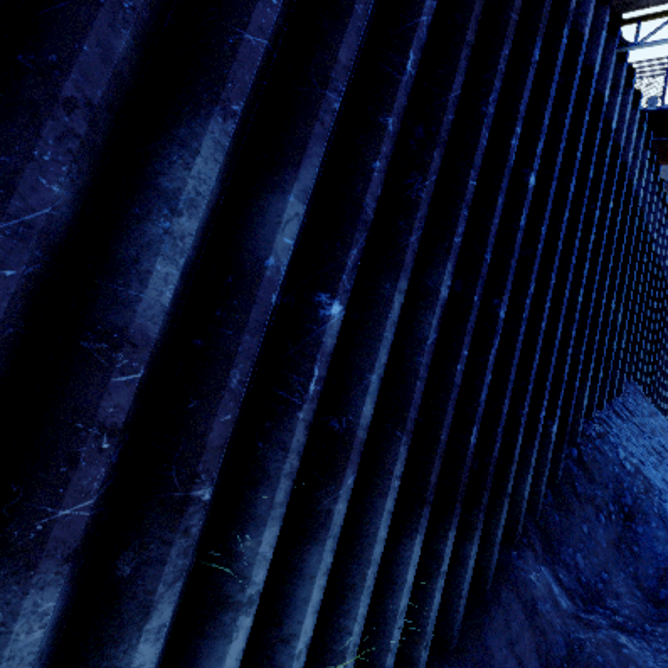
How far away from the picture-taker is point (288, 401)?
2.85 metres

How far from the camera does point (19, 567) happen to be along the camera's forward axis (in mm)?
2012

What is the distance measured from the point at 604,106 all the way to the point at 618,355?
3.77 meters

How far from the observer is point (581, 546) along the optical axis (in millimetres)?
5605

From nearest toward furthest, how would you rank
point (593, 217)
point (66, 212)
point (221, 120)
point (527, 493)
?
point (66, 212)
point (221, 120)
point (527, 493)
point (593, 217)

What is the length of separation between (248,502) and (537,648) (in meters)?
3.41

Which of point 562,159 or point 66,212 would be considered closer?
point 66,212

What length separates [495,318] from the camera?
447 centimetres

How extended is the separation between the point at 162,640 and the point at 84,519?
707 mm

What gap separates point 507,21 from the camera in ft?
13.4

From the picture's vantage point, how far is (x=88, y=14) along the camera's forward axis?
1925mm

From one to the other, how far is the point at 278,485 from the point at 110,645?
2.93ft

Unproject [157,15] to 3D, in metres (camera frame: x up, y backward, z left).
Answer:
(1.23, -2.16, 0.66)

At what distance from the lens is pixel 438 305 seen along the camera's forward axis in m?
3.72

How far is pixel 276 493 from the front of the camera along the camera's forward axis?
110 inches

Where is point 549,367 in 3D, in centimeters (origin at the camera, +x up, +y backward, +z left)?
(-36, -555, -234)

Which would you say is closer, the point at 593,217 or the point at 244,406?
the point at 244,406

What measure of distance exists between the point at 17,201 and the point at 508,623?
4.82 metres

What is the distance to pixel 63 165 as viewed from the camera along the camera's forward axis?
6.27 feet

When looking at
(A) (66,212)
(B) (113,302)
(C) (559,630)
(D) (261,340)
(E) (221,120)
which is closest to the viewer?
(A) (66,212)

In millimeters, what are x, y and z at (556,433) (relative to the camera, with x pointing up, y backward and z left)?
(-1186, -6172, -2679)

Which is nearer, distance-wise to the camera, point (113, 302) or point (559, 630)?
point (113, 302)

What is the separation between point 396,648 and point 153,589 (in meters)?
2.17
